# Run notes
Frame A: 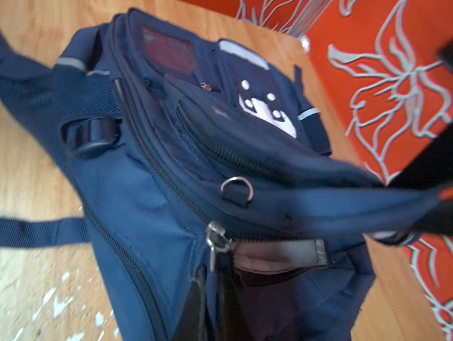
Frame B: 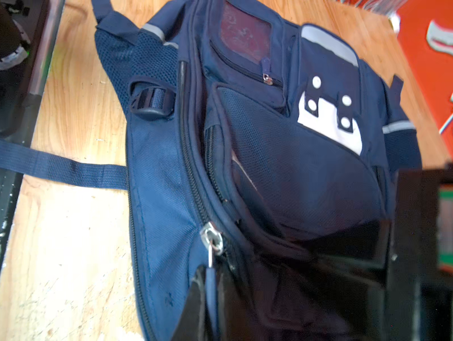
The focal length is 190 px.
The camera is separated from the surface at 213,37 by 239 millimetres.
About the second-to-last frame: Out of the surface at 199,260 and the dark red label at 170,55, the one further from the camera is the dark red label at 170,55.
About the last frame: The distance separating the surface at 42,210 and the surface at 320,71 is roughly 385 millimetres.
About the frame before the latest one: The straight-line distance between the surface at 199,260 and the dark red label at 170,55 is 253 millimetres.
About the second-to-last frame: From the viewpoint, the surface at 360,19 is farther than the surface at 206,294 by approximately 424 millimetres.
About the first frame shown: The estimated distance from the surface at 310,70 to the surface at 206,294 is 645 millimetres.
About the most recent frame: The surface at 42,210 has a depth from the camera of 176 millimetres.
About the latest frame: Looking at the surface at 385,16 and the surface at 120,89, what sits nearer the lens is the surface at 120,89.
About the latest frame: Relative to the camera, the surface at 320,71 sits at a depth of 292 millimetres.
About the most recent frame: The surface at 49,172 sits 184 millimetres from the camera.
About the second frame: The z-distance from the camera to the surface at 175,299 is 143 millimetres.
